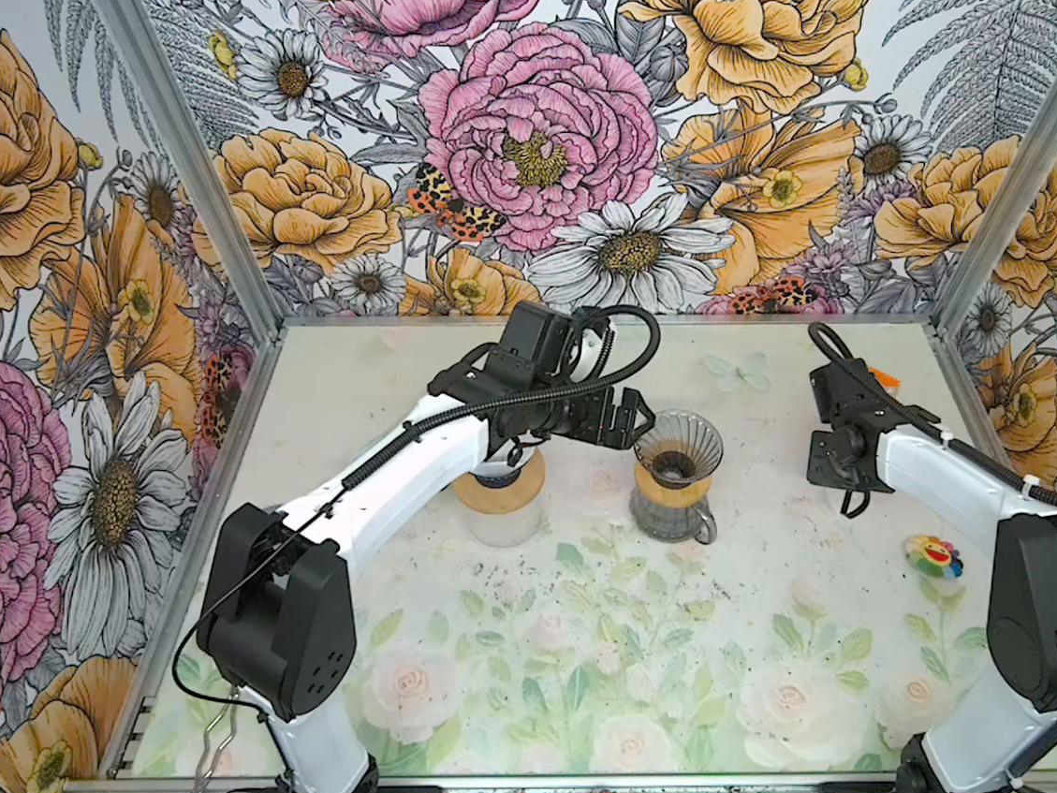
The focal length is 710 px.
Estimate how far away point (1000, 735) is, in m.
0.565
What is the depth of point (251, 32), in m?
0.900
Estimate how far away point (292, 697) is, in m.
0.469
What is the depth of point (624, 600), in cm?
91.6
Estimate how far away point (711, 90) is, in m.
0.966
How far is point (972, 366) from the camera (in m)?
1.216
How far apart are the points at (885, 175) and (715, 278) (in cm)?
30.0
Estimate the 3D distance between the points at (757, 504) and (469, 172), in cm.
64.3
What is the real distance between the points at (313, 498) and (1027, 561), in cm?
49.5
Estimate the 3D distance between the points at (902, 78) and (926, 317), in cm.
46.9
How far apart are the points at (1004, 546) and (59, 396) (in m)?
0.914
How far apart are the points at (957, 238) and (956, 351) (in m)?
0.214
